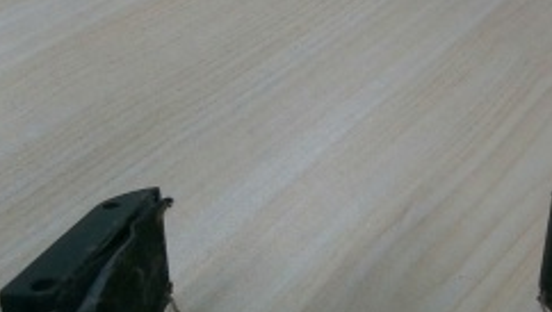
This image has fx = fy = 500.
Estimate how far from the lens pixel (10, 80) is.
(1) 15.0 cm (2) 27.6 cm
(1) 15.0 cm
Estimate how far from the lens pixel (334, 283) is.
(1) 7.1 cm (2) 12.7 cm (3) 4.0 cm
(2) 12.7 cm
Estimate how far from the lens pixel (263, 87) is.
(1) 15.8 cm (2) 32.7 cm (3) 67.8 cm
(1) 15.8 cm
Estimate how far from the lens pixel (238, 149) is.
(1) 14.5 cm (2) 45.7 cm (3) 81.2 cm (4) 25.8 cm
(1) 14.5 cm
